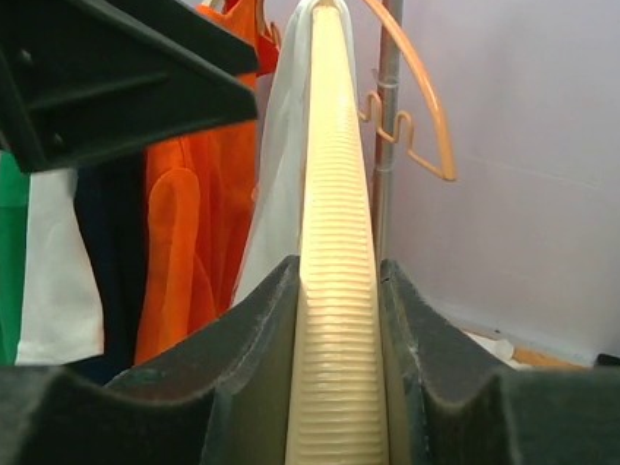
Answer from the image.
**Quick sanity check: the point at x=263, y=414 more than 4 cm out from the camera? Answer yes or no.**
Yes

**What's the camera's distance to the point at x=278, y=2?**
Maybe 74.9 cm.

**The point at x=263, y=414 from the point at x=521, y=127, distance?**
That's roughly 64.4 cm.

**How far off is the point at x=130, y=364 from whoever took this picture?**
Looks like 41.2 cm.

